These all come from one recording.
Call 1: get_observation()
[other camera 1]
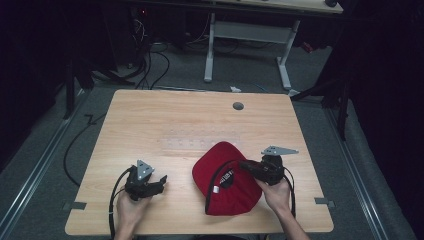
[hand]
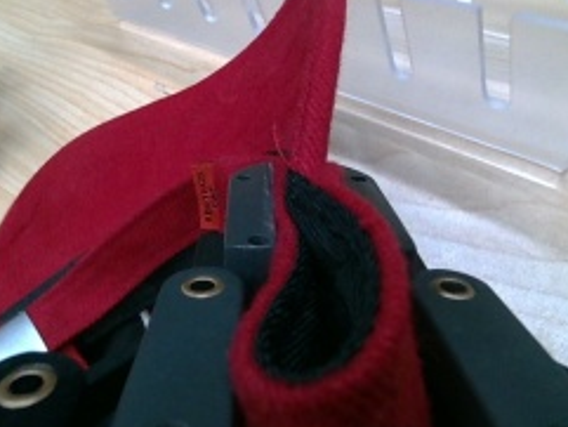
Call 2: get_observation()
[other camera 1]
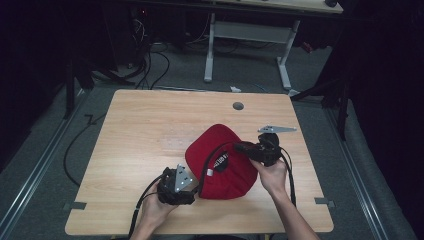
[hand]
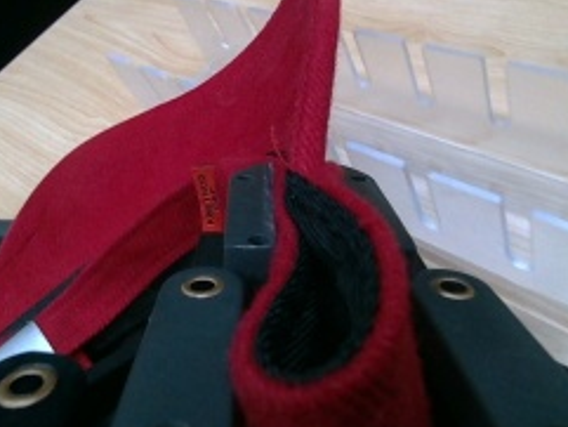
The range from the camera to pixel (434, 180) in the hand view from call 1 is 21.0 centimeters.
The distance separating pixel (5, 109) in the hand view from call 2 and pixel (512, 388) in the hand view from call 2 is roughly 49.7 centimeters.
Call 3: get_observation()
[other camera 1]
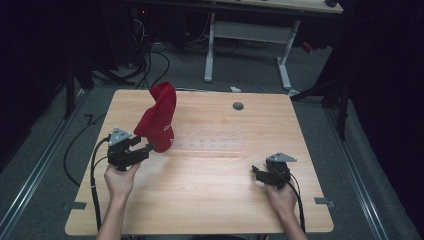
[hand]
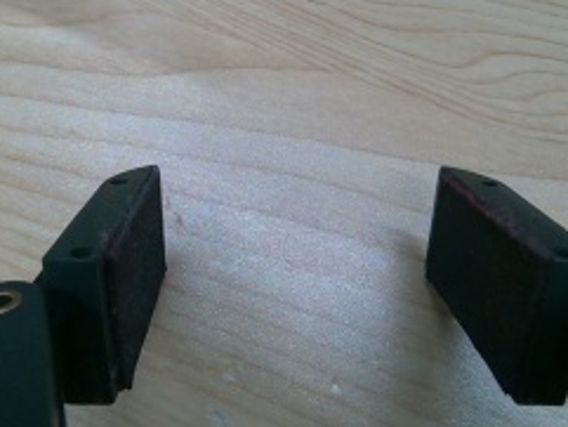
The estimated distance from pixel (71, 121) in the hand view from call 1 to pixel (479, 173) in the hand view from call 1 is 22.5 centimeters.
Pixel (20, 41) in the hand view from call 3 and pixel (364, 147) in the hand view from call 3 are 9.6 centimeters apart.
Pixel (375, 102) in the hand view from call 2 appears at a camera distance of 29.6 centimeters.
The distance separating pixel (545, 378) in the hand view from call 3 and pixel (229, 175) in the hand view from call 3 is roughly 7.2 centimeters.
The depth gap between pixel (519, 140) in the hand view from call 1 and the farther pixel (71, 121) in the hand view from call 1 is 9.6 centimeters.
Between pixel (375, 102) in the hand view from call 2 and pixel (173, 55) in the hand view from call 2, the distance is 19.9 centimeters.
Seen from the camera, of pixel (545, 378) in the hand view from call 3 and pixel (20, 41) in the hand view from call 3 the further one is pixel (20, 41) in the hand view from call 3.
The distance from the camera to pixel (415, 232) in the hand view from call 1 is 20.0 centimeters.
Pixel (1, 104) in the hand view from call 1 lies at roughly 32.3 centimeters from the camera.
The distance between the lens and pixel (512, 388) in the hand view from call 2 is 5.8 centimeters.
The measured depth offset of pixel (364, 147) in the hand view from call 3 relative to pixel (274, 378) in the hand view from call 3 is 2.5 centimeters.
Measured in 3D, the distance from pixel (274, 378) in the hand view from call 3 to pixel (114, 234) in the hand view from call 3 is 4.7 centimeters.
